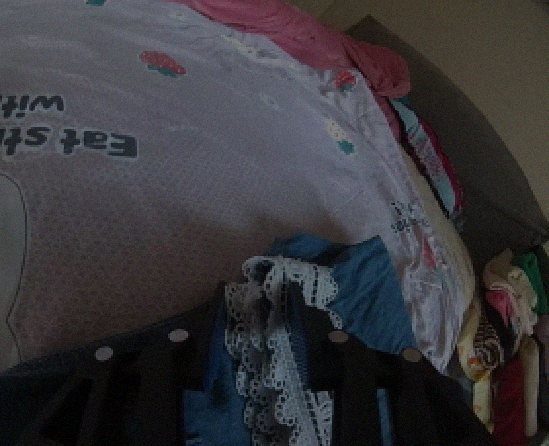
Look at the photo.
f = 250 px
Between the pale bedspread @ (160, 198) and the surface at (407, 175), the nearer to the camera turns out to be the pale bedspread @ (160, 198).
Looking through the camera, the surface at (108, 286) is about 8.9cm away.
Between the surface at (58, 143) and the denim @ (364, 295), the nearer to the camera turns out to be the surface at (58, 143).
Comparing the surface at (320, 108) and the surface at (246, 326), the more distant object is the surface at (320, 108).
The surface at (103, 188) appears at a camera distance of 11.0cm.
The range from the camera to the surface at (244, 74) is 31.4cm.
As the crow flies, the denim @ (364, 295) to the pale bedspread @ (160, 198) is 15.1cm.
